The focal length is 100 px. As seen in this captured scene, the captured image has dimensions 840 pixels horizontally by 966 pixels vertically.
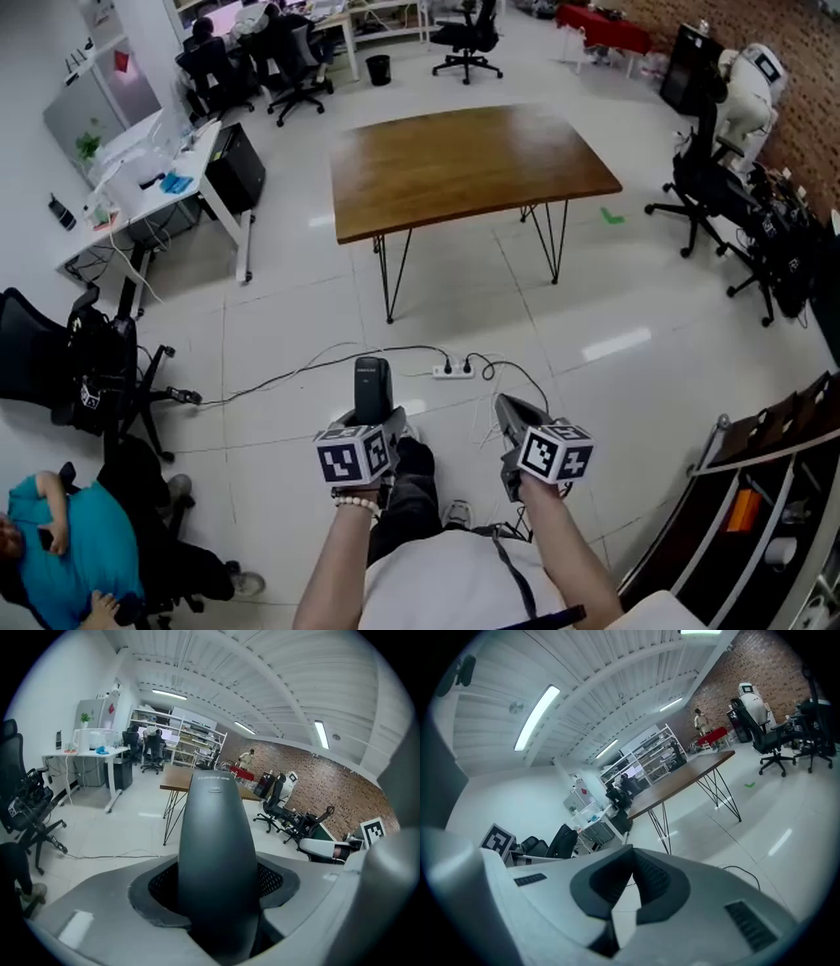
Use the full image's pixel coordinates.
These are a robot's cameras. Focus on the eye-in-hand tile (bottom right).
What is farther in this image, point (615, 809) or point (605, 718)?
point (615, 809)

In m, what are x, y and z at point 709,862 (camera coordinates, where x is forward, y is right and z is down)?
(0.616, 0.666, 0.562)

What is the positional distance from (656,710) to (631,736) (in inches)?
65.21

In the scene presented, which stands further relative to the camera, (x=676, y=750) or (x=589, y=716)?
(x=676, y=750)

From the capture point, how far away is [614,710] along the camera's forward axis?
87.95 inches

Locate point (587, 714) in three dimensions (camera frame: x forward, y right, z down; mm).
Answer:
(1841, -1073, -1955)

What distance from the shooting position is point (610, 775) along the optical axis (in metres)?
4.44

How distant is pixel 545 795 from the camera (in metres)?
1.77

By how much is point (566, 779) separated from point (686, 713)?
19.045ft

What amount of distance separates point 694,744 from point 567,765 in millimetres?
5532

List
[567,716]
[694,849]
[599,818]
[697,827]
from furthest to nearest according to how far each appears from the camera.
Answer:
[567,716] → [599,818] → [697,827] → [694,849]

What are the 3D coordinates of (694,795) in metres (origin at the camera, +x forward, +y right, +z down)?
(1.623, 1.150, -0.012)

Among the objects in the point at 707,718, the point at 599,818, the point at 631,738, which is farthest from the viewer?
the point at 631,738

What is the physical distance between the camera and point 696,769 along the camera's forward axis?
0.70 m

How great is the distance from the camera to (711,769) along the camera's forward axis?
544mm

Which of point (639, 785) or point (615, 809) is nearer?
point (639, 785)

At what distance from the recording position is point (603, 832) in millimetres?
2143

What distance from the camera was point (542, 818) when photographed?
1.50 meters

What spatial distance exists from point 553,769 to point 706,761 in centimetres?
330.3

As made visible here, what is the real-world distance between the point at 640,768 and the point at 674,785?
3.03 meters

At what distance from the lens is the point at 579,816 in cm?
143.1

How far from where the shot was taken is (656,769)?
3928 millimetres

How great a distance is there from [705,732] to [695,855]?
12.144 ft
